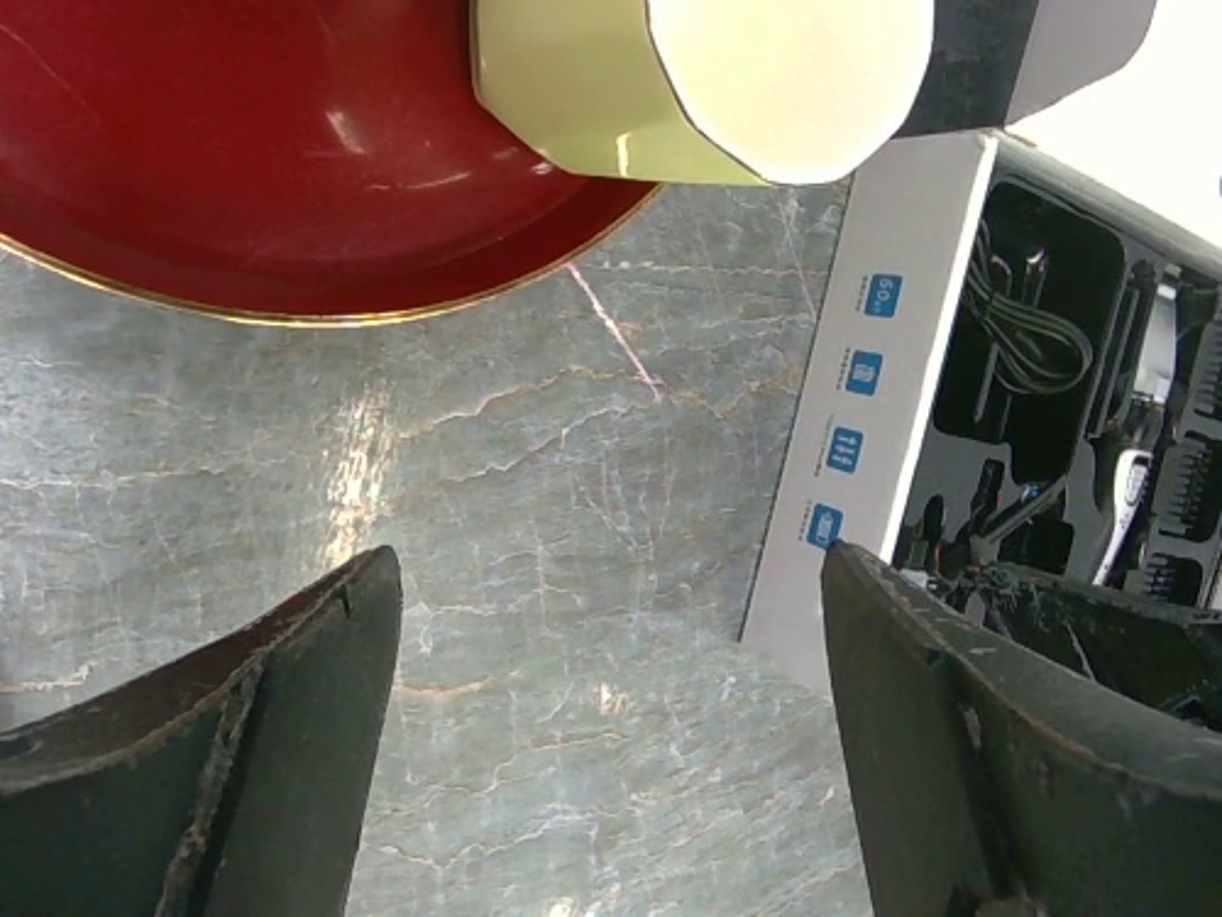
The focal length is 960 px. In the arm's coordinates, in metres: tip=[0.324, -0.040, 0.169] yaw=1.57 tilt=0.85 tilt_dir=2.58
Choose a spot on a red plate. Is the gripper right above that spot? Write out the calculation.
Red plate: at (191, 96)
Spot straight below the gripper: (335, 418)
Offset right in the image ≈ -0.034 m
Offset up in the image ≈ 0.088 m
Image right, in the arm's axes = (cos(yaw), sin(yaw)) = (cos(1.57), sin(1.57)) = (0.001, 1.000)
Image up, in the arm's axes = (-sin(yaw), cos(yaw)) = (-1.000, 0.001)
Move = offset right × image right + offset up × image up = -0.034 × (0.001, 1.000) + 0.088 × (-1.000, 0.001) = (-0.088, -0.034) m
Target = tip + move = (0.324, -0.040) + (-0.088, -0.034) = (0.236, -0.074) m
Length of the move = √((-0.088)² + (-0.034)²) = 0.094 m
Lined up (within 0.02 m)? 0.094 ≥ 0.02, so no
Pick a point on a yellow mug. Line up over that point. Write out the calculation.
Yellow mug: at (695, 15)
Spot straight below the gripper: (335, 418)
Offset right in the image ≈ 0.044 m
Offset up in the image ≈ 0.093 m
Image right, in the arm's axes = (cos(yaw), sin(yaw)) = (cos(1.57), sin(1.57)) = (0.001, 1.000)
Image up, in the arm's axes = (-sin(yaw), cos(yaw)) = (-1.000, 0.001)
Move = offset right × image right + offset up × image up = 0.044 × (0.001, 1.000) + 0.093 × (-1.000, 0.001) = (-0.093, 0.044) m
Target = tip + move = (0.324, -0.040) + (-0.093, 0.044) = (0.231, 0.004) m
Length of the move = √((-0.093)² + 0.044²) = 0.103 m
Lined up before moving (within 0.02 m)? 0.103 ≥ 0.02, so no
